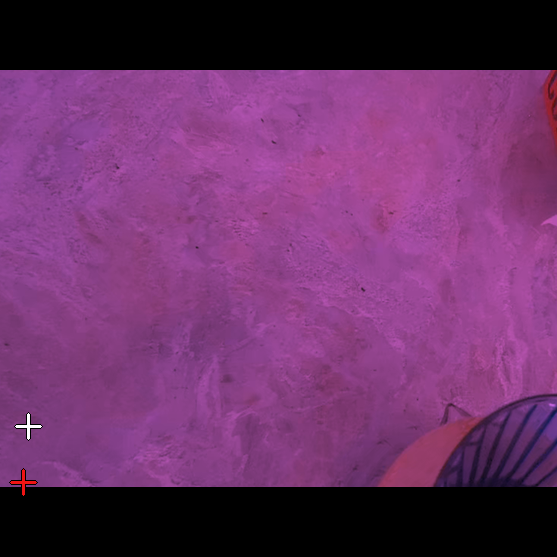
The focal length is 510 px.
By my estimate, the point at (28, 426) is 29.5 cm from the camera.
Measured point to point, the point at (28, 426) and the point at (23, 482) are 2.4 cm apart.
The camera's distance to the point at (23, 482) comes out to 28.6 cm.
